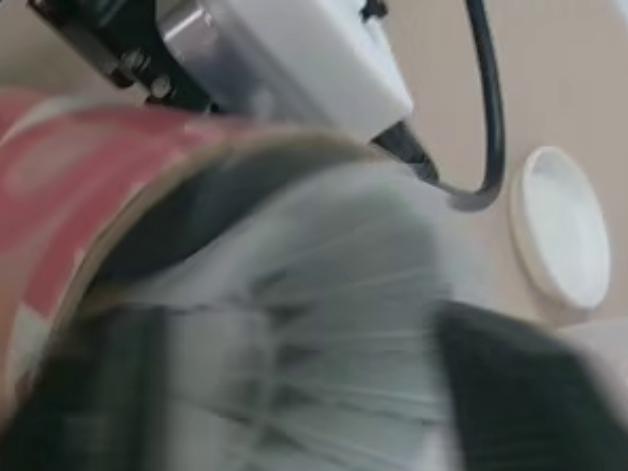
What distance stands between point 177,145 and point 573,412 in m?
0.06

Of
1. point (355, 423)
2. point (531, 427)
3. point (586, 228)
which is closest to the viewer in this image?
point (531, 427)

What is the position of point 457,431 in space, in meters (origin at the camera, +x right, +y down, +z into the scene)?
(0.014, 0.020, 0.084)

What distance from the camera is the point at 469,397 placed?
8.5 centimetres

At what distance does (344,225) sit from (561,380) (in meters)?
0.04

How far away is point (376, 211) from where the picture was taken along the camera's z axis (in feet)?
0.38

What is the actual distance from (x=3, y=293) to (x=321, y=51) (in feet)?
0.23

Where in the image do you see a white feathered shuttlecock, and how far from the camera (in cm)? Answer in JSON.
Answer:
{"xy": [325, 463], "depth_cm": 13.2}

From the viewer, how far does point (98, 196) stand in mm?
106

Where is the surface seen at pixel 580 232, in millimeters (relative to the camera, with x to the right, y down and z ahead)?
(172, -2, 562)

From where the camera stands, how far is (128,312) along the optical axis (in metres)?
0.09

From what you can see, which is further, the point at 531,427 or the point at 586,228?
the point at 586,228

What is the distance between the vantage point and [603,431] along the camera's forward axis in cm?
7.5

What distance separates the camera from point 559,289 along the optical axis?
1.663 feet

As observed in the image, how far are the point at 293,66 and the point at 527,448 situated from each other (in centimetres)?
9.1

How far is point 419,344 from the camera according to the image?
12.4cm

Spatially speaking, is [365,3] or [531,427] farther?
[365,3]

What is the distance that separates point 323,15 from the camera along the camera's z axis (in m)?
0.14
